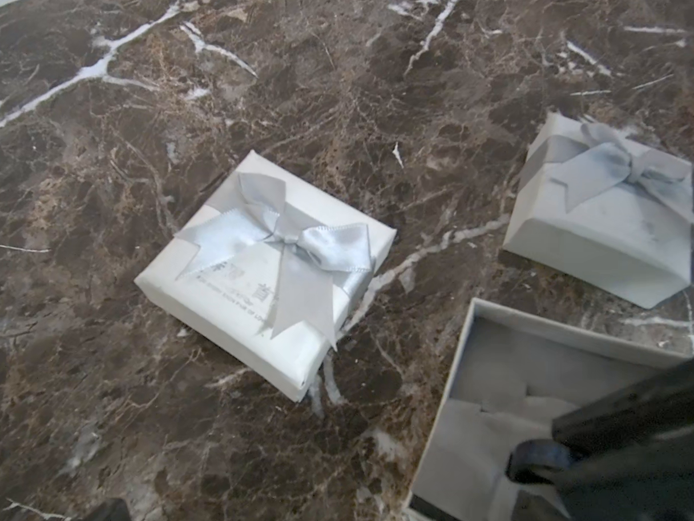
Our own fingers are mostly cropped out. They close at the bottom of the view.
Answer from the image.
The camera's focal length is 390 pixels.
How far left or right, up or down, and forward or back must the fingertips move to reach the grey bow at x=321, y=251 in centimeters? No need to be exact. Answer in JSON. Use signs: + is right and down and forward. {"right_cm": 0, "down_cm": -4, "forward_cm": 8}
